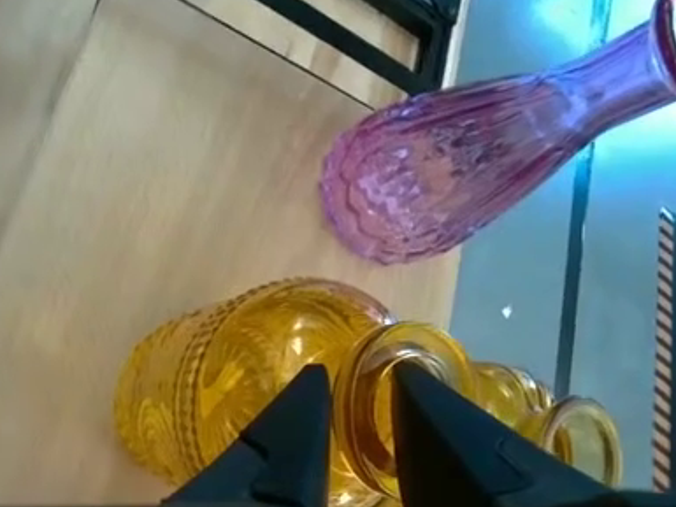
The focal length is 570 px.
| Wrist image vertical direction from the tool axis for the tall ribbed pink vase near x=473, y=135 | up |
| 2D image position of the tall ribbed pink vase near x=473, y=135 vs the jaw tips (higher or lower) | higher |
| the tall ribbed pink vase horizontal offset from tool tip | right: 4.7 centimetres |
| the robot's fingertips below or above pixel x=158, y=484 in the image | above |
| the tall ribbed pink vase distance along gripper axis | 11.2 centimetres |
